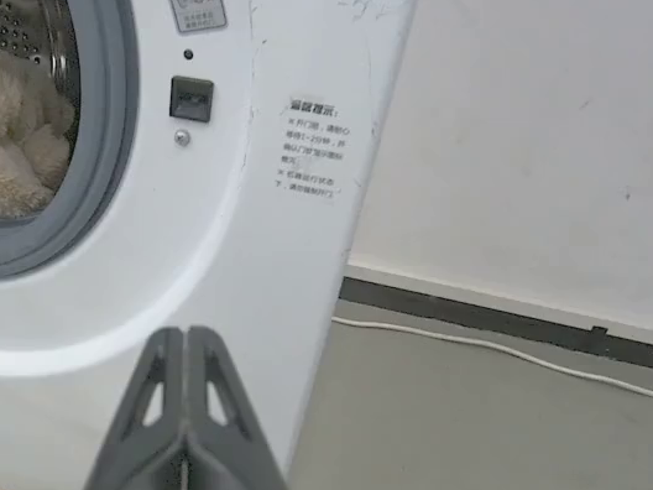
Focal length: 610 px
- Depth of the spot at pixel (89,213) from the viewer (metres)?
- 0.363 metres
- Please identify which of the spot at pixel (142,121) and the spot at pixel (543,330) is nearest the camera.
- The spot at pixel (142,121)
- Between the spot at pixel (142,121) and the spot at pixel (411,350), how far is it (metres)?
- 0.683 metres
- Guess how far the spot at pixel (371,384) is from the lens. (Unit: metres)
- 0.863 metres
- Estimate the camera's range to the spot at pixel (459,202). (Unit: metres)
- 0.909 metres
